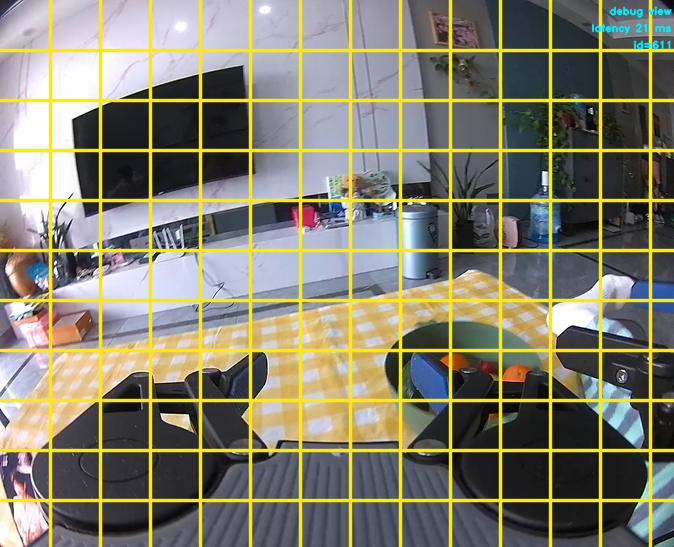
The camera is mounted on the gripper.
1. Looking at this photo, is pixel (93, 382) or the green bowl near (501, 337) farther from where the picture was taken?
Pixel (93, 382)
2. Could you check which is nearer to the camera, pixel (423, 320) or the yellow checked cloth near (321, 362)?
The yellow checked cloth near (321, 362)
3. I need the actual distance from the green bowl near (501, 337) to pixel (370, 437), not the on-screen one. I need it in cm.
22 centimetres
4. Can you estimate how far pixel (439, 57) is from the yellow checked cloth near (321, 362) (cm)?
232 centimetres
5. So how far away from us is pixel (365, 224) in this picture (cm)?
185 centimetres
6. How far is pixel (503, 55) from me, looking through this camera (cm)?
181 centimetres
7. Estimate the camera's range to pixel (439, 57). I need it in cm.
178 centimetres
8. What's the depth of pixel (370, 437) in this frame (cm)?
35 centimetres
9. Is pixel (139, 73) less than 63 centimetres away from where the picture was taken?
No
